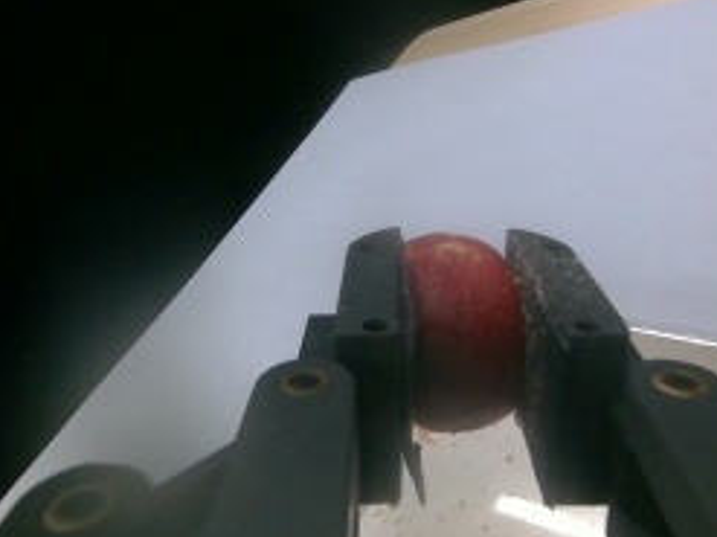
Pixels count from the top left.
Q1. Give the pixel coordinates of the single red fruit. Write "unknown" for anything that's not in the picture.
A1. 457,323

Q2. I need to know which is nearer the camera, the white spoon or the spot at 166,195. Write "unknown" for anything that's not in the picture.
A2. unknown

